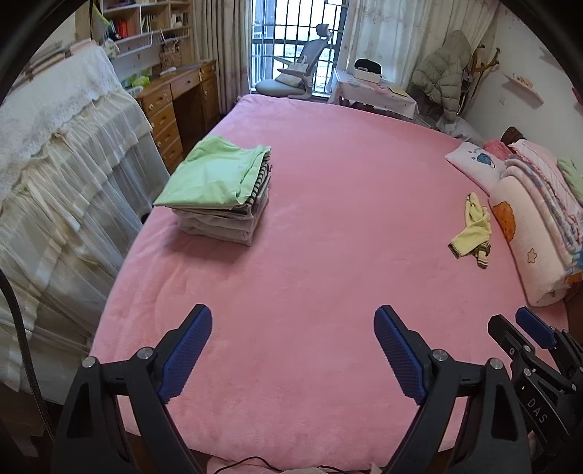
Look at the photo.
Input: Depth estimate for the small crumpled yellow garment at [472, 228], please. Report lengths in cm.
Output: 68 cm
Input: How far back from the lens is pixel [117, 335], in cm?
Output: 40 cm
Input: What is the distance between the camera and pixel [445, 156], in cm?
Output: 106 cm
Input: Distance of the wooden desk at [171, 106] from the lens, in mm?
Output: 1276 mm
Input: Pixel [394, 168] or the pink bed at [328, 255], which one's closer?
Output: the pink bed at [328, 255]
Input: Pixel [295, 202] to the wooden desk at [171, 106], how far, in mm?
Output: 1414 mm
